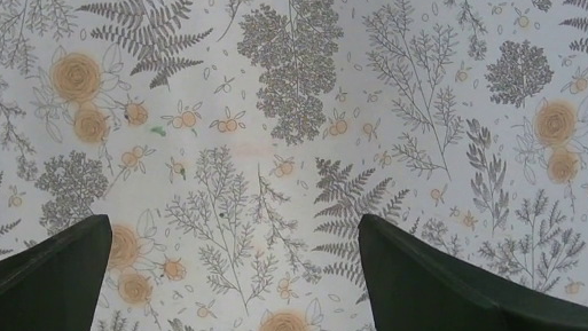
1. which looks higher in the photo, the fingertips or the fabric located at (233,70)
the fabric located at (233,70)
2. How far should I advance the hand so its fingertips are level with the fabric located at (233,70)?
about 22.6 centimetres
